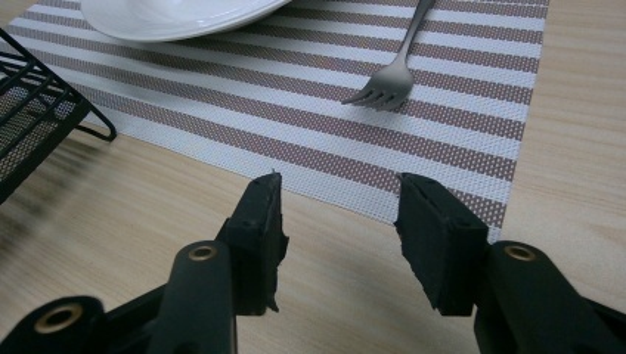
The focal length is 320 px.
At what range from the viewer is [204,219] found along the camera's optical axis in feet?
0.51

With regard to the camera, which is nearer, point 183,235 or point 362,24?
point 183,235

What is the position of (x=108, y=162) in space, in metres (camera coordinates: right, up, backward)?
(-0.121, 0.008, -0.189)

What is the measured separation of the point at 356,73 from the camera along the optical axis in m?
0.19

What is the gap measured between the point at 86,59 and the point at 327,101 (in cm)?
20.9

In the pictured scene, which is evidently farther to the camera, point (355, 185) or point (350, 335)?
point (355, 185)

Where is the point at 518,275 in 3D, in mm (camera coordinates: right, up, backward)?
(39, -19, -60)

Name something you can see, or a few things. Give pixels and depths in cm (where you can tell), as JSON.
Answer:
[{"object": "fork", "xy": [396, 73], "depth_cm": 17.9}, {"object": "placemat", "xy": [281, 133], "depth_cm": 17.5}, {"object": "basket", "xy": [37, 117]}]

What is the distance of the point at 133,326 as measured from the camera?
0.199ft

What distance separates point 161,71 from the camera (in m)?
0.23

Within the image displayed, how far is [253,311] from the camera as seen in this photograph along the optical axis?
73mm

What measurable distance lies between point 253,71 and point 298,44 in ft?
0.12

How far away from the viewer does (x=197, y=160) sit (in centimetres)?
17.7

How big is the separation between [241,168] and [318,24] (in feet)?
0.40

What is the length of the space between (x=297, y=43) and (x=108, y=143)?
0.446ft

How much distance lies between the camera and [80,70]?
0.813ft

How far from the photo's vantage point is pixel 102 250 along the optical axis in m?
0.16

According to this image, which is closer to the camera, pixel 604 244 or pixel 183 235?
pixel 604 244
